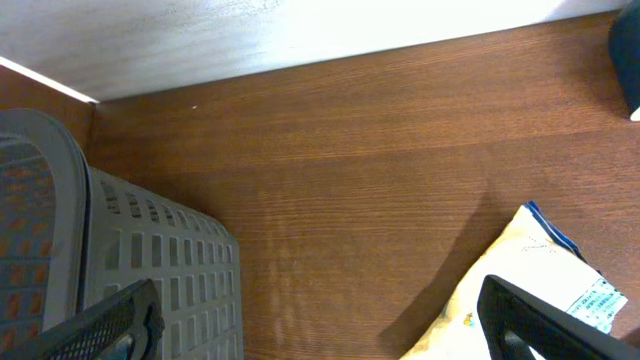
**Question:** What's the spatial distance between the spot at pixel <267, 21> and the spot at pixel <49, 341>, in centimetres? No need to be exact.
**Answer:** Around 42 cm.

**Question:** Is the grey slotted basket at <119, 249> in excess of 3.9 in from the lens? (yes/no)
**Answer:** Yes.

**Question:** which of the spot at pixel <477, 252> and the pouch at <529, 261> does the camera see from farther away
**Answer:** The spot at pixel <477, 252>.

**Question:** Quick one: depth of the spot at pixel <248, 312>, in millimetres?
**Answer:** Around 431 mm.

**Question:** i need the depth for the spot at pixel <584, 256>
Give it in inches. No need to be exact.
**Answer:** Around 14 in.

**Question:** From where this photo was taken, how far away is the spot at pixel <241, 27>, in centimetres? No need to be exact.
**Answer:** Around 42 cm.

